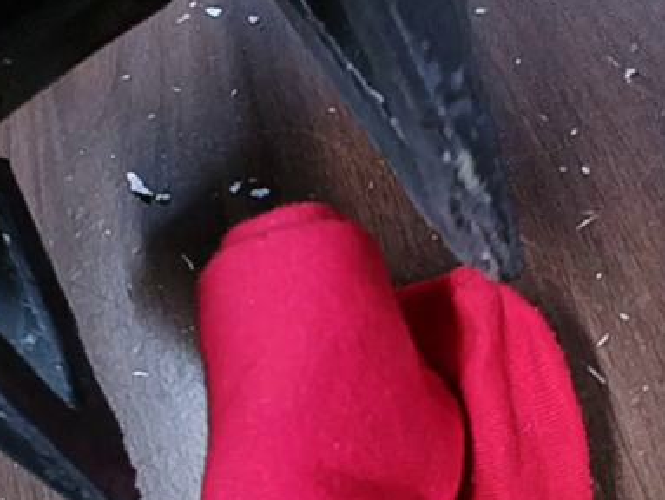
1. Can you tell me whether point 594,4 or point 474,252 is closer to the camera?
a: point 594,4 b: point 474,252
b
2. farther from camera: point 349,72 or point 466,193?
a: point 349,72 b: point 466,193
a
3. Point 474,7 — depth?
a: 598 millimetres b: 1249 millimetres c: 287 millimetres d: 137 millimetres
d
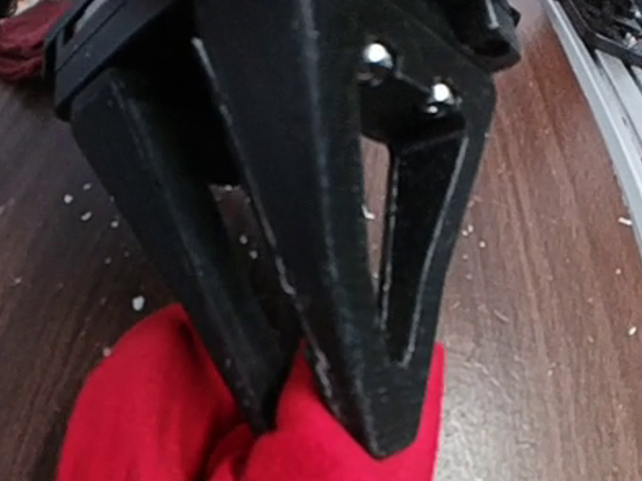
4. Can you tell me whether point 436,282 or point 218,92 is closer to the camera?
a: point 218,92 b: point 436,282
a
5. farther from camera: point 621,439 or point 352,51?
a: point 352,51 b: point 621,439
b
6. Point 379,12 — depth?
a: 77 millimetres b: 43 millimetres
a
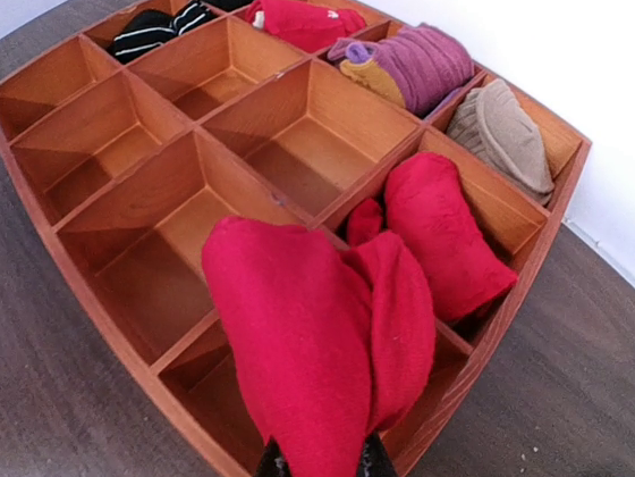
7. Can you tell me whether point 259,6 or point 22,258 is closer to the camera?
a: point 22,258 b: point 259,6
a
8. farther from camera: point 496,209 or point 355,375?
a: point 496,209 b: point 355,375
a
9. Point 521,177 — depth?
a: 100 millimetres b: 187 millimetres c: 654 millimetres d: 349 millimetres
b
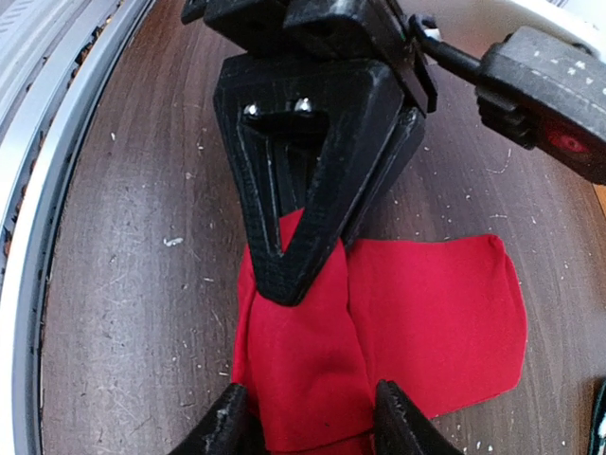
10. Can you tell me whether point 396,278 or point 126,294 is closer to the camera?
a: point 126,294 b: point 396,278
a
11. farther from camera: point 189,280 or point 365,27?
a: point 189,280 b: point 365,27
a
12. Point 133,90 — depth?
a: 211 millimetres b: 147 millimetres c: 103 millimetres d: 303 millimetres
b
